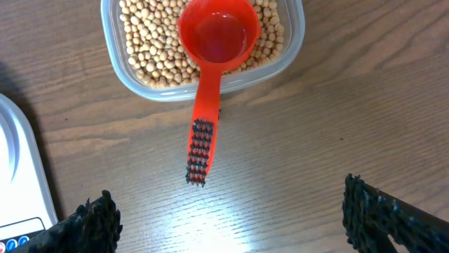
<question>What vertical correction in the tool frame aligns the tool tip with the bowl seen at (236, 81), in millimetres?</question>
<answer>For the arm to point straight at the bowl seen at (236, 81), its up/down shift in the gripper frame is 26 millimetres up.</answer>
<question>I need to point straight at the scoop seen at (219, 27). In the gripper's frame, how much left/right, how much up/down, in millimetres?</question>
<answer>Aligning the claw with the scoop seen at (219, 27) in the end effector's frame takes 4 millimetres to the left and 67 millimetres up.</answer>
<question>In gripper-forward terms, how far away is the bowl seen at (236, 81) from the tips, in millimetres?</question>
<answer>Approximately 112 millimetres.</answer>
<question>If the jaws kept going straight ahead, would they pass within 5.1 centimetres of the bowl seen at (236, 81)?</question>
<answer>Yes</answer>
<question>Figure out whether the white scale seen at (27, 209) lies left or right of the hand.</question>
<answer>The white scale seen at (27, 209)? left.</answer>
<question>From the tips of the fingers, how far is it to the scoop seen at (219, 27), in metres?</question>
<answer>The fingertips are 0.165 metres from the scoop seen at (219, 27).</answer>
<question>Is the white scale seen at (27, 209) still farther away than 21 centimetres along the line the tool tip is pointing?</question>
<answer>No</answer>
